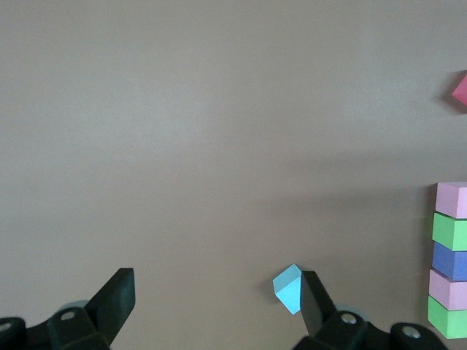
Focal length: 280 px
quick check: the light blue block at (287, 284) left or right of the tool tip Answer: right
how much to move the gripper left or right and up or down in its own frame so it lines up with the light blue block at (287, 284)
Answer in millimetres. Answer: right by 114 / down by 185
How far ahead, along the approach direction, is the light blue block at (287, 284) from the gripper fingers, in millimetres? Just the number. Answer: 387
